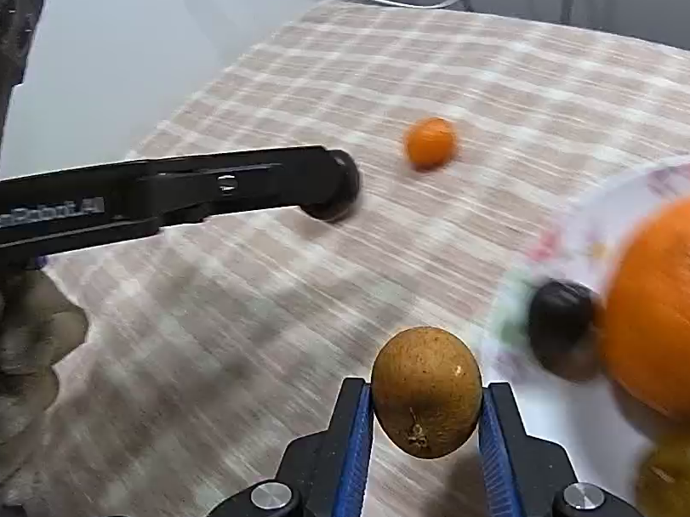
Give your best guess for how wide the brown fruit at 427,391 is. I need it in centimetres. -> About 2.5 centimetres
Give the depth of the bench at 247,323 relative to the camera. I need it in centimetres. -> About 23.7 centimetres
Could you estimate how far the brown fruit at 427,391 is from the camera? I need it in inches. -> About 4.3 inches
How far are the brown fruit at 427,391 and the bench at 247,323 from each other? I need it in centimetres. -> About 15.2 centimetres
